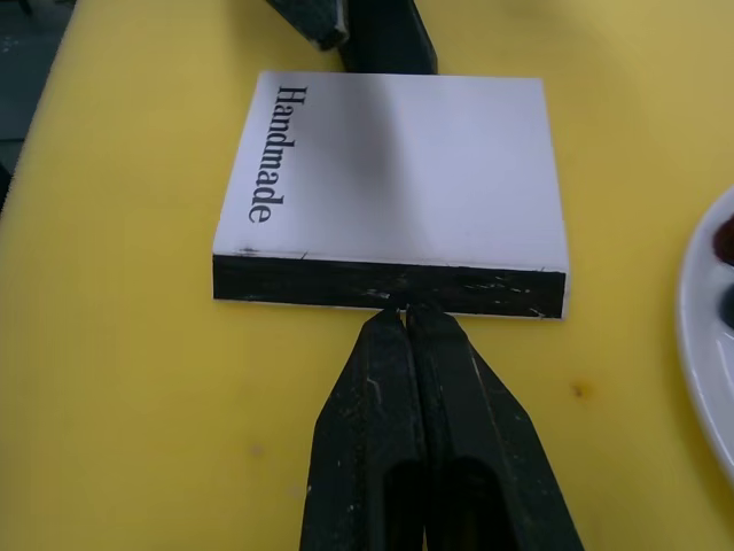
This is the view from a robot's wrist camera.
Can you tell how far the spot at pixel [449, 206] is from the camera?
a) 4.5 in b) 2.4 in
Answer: a) 4.5 in
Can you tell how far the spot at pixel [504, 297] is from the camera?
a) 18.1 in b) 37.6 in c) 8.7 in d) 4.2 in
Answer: d) 4.2 in
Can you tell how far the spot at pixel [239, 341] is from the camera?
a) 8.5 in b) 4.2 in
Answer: b) 4.2 in
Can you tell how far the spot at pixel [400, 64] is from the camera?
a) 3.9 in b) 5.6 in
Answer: b) 5.6 in
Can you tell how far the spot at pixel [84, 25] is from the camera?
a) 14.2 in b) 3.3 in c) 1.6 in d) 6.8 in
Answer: d) 6.8 in
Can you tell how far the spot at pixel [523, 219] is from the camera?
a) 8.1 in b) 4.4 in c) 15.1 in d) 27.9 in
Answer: b) 4.4 in
